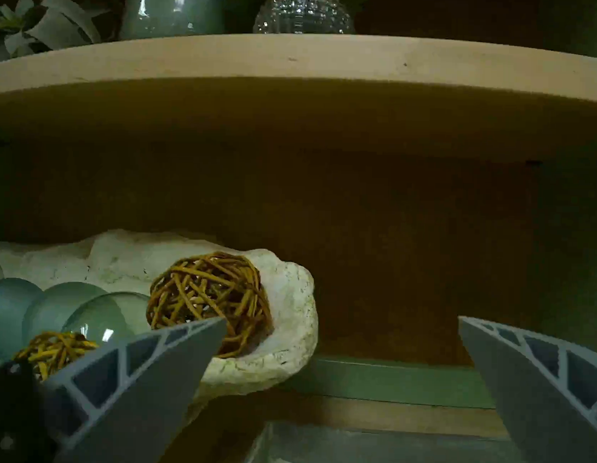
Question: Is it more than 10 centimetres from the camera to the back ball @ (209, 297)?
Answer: Yes.

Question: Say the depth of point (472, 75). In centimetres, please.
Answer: About 18.8 centimetres.

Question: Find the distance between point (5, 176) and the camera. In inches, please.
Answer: About 23.3 inches.

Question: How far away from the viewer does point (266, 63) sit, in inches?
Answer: About 8.4 inches.

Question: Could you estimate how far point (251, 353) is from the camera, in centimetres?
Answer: About 23.7 centimetres.

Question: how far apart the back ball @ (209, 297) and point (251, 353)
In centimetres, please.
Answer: About 4.9 centimetres.

